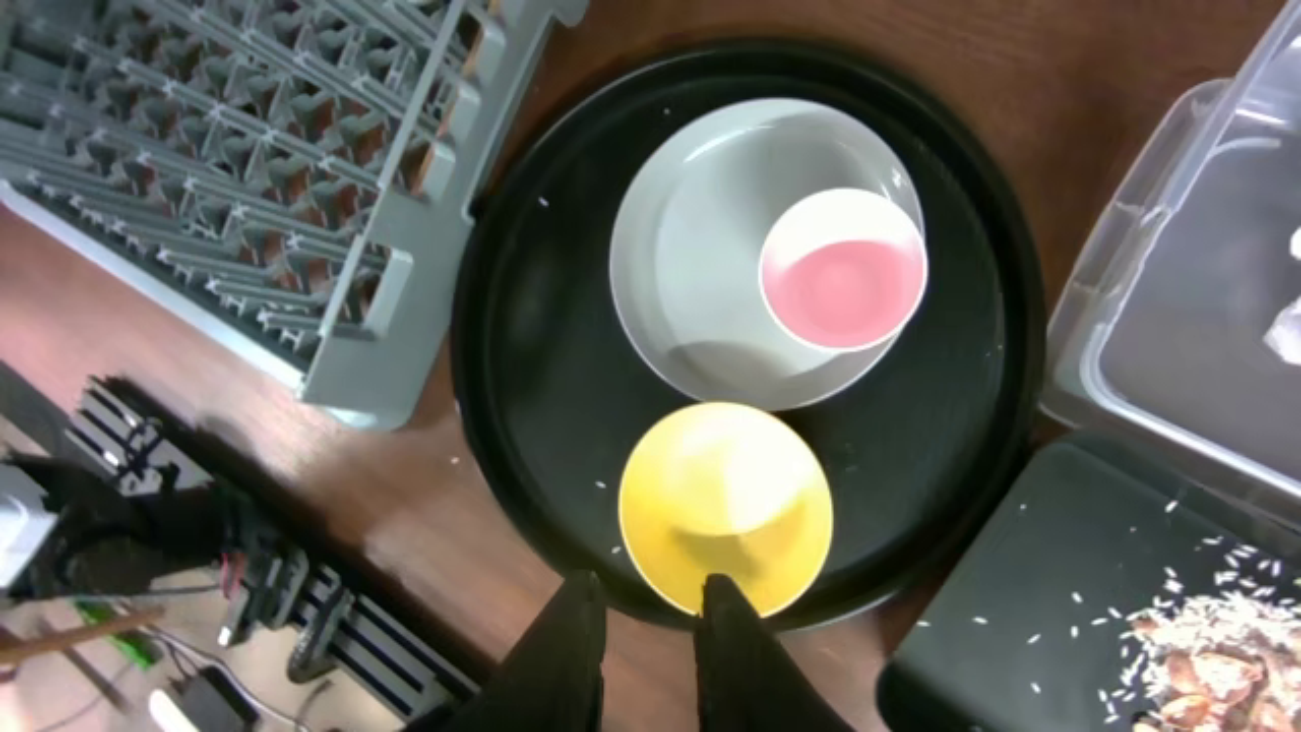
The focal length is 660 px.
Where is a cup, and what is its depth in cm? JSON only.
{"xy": [842, 257], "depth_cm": 31.6}
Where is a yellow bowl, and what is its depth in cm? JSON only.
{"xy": [724, 491], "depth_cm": 40.6}
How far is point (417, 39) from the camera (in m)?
0.487
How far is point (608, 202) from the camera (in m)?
0.448
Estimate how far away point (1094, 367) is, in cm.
26.6
